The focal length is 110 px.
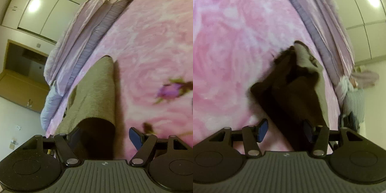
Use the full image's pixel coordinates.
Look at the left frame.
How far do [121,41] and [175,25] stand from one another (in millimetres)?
239

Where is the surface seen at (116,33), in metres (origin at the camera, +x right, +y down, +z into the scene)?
(0.088, -0.296, 0.452)

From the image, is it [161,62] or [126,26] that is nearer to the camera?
[161,62]

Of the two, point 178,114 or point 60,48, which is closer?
point 178,114

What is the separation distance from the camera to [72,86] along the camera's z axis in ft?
2.574

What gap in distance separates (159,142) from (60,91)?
0.796 m

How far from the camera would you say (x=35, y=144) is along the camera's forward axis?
2.93 inches

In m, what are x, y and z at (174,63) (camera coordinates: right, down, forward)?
(0.128, -0.058, 0.146)

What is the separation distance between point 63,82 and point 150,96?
0.700m

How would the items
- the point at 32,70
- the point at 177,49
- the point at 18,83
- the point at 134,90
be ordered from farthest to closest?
1. the point at 32,70
2. the point at 18,83
3. the point at 134,90
4. the point at 177,49

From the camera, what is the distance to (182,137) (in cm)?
9.4

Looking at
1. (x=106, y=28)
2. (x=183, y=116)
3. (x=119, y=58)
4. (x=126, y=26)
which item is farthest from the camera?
(x=106, y=28)

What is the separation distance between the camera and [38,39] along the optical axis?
1.833 m

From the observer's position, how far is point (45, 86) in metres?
2.489

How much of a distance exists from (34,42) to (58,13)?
0.770 meters

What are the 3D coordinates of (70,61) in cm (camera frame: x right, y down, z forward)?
(-17.6, -23.1, 70.0)

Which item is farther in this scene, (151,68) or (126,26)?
(126,26)

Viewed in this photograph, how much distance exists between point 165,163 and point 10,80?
292.4 centimetres

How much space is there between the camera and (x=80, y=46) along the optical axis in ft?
2.109

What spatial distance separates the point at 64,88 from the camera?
0.799m

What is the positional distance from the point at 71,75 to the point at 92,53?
0.702 ft

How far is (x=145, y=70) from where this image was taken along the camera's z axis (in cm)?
20.6

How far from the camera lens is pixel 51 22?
1664 millimetres
